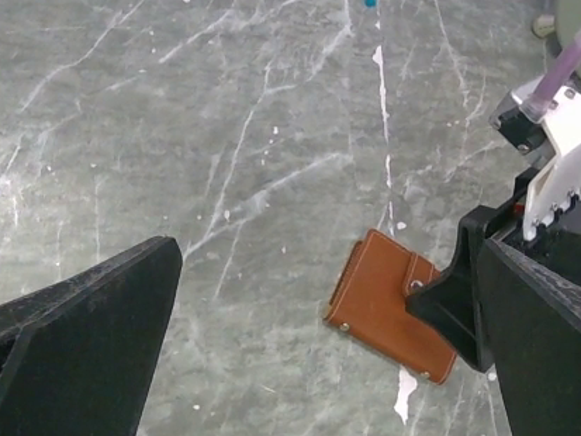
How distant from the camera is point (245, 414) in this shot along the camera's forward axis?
0.370 meters

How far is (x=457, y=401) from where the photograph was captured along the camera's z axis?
421 mm

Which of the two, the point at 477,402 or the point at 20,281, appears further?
the point at 477,402

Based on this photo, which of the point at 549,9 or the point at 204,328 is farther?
the point at 549,9

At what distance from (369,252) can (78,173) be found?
21.2 cm

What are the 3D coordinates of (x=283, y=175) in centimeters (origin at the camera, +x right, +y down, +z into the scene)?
(-0.4, -3.4, 43.1)

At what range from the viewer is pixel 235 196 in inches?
16.27

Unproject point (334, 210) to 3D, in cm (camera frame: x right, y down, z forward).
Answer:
(3.5, -0.7, 43.7)

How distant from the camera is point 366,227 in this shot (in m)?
0.441

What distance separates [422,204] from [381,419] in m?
0.177

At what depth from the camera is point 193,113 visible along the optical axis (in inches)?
16.62

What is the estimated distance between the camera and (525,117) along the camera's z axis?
255 millimetres

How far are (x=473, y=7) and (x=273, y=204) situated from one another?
13.19 inches

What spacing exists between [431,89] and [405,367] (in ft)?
0.848

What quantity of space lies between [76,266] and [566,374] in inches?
12.99

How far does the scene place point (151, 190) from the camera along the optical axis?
0.394 m

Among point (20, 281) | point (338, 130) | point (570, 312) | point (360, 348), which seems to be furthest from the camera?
point (338, 130)

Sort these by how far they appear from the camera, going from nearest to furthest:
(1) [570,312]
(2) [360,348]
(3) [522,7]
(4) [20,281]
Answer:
1. (1) [570,312]
2. (4) [20,281]
3. (2) [360,348]
4. (3) [522,7]

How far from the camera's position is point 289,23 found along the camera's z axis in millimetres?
478

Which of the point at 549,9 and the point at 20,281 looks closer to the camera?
the point at 20,281

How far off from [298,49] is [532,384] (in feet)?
1.356

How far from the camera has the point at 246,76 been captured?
0.448 metres

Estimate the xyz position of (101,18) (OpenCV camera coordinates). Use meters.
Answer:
(-0.141, -0.150, 0.421)
